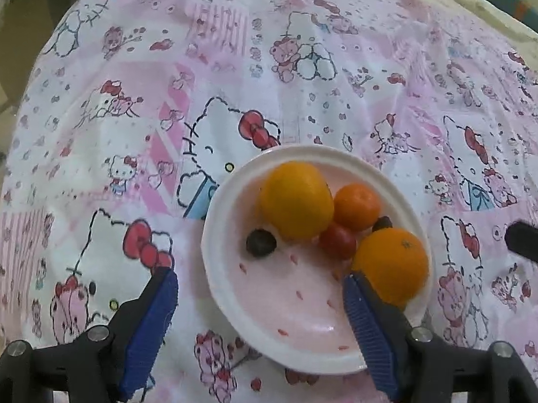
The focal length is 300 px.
**Question:** Would the claim 'the mandarin at (356,207) sits to the left of the dark grape at (260,244) from the camera's view' be accurate?
[A] yes
[B] no
**Answer:** B

**Question:** With pixel columns counted from the left edge, is the centre column minus the mandarin at (356,207)'s column negative or positive?
[A] negative
[B] positive
**Answer:** A

